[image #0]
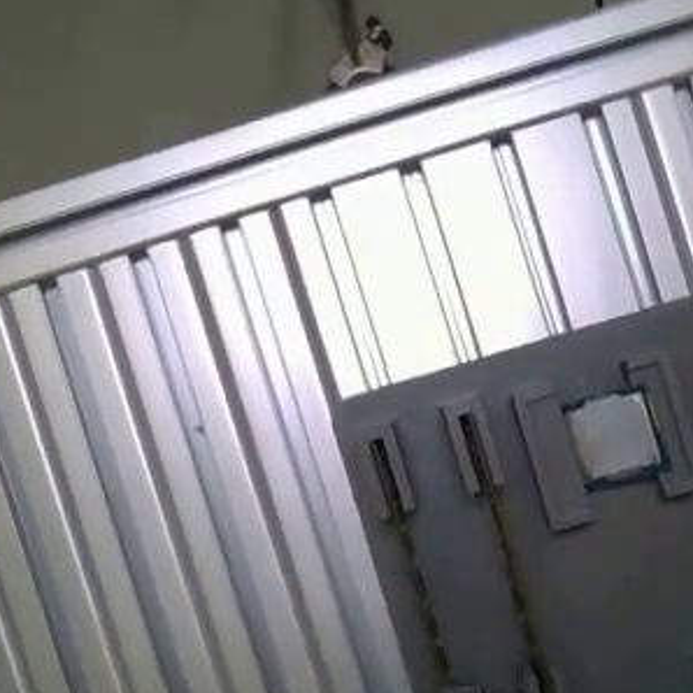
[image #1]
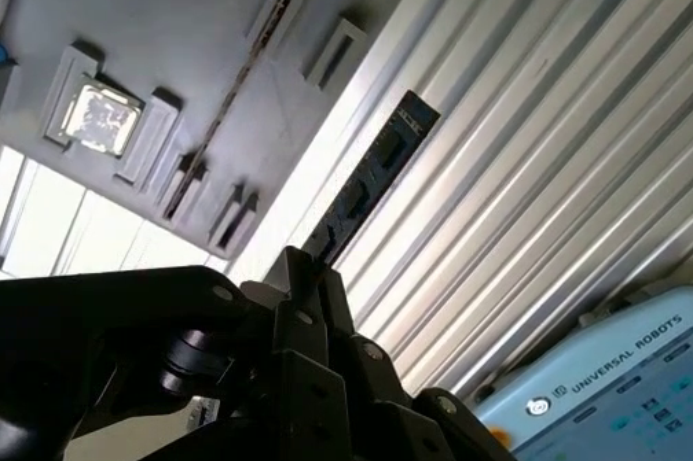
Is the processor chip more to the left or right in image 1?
left
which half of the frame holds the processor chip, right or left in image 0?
right
